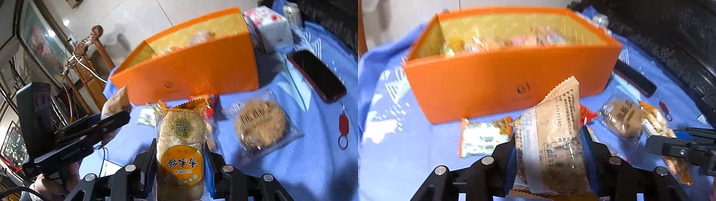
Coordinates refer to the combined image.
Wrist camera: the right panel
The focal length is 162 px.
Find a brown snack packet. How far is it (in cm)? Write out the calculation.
Location: (553, 141)
Endpoints: (515, 144), (578, 136)
Size in the image = √((578 − 515)² + (144 − 136)²) = 64 px
True size ≈ 4.0 cm
Distance = focal length × true size ÷ size in the image = 162 × 4.0 ÷ 64 = 10.1 cm
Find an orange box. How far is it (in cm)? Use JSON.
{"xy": [511, 78], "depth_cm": 20.7}
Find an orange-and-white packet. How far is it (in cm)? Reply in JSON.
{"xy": [482, 137], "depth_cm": 19.7}
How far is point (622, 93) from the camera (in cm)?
33.1
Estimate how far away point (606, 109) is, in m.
0.263
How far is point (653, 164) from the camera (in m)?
0.214
